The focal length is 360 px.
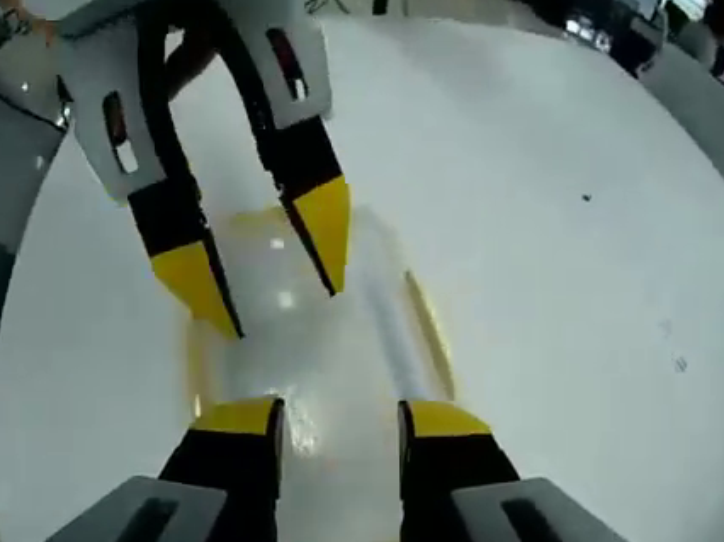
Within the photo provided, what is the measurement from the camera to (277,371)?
216 mm

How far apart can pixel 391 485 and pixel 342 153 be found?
10.88 inches

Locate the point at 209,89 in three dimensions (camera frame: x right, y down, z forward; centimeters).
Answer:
(-18.3, -22.1, 37.1)

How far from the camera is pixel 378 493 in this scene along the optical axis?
184 millimetres

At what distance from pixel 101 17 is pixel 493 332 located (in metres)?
0.28

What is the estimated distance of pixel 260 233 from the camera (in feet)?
0.88

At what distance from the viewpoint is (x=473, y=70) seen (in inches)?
18.27

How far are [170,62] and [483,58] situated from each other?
54.6 cm

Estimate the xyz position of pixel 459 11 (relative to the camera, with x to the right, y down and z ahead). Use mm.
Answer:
(1018, -2483, 2747)

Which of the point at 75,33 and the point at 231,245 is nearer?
the point at 75,33

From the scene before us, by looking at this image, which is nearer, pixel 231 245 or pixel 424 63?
pixel 231 245

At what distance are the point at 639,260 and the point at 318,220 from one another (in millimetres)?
361

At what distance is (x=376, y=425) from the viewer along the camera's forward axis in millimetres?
206

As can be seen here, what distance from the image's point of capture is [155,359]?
207mm

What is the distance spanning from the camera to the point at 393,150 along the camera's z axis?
33.5 centimetres

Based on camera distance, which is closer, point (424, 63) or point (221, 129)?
point (221, 129)

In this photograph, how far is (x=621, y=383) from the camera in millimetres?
232

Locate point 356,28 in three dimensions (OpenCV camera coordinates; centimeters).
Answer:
(-0.2, -40.8, 50.9)

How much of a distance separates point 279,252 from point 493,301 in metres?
0.16

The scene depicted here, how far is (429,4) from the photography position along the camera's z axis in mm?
2720

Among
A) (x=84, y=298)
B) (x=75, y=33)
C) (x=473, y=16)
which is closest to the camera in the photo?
(x=75, y=33)

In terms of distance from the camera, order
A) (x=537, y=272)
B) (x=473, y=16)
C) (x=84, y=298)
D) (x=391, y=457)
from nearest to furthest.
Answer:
(x=391, y=457), (x=84, y=298), (x=537, y=272), (x=473, y=16)

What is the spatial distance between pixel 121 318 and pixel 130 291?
0.02 m
